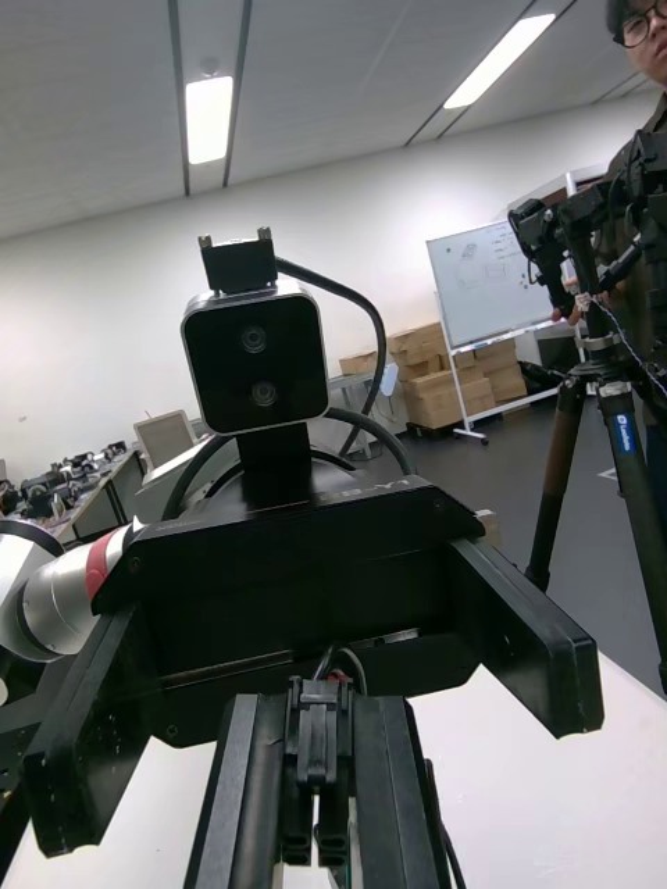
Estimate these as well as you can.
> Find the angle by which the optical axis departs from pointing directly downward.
78°
